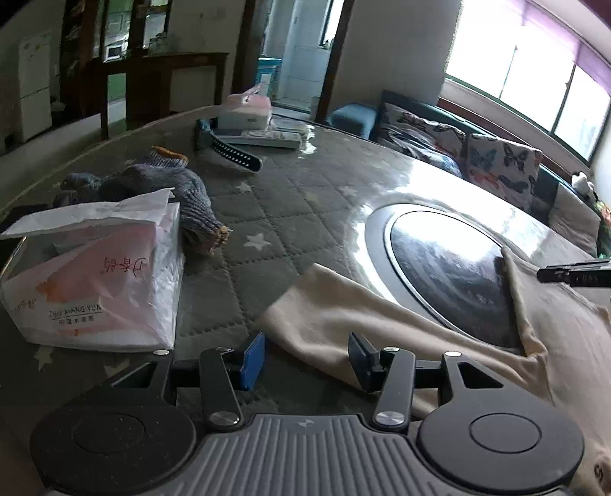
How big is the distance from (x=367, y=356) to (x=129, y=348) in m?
0.136

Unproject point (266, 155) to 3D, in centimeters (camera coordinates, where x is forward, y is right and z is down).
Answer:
(39.4, -5.6, -16.9)

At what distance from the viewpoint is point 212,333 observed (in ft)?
0.565

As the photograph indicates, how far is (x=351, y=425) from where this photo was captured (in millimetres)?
61

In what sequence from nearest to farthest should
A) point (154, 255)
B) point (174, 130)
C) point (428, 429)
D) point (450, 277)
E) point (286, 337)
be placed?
point (428, 429), point (154, 255), point (286, 337), point (450, 277), point (174, 130)

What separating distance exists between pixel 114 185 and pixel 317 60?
400.0cm

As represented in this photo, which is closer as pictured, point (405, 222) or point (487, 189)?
point (405, 222)

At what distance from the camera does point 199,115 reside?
1.704 feet

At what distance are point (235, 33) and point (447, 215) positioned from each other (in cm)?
240.1

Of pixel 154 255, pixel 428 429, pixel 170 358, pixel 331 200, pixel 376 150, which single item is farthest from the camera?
pixel 376 150

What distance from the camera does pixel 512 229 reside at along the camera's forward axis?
419 millimetres

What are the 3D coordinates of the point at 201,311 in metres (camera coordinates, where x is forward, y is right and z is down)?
(0.183, -0.070, 0.028)

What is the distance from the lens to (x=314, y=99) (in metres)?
3.164

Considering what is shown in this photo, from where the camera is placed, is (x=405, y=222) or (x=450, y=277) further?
(x=405, y=222)

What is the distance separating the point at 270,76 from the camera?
2864mm

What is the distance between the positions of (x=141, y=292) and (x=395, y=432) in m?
0.144

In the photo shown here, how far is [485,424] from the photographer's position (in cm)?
5.1

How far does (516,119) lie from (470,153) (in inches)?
42.05

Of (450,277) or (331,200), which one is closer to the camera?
(450,277)

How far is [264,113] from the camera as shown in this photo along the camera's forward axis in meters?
0.419

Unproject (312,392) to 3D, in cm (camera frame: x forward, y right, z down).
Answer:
(15.6, 0.5, 7.2)

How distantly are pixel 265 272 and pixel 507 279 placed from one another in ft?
1.000

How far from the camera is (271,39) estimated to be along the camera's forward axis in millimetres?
3075
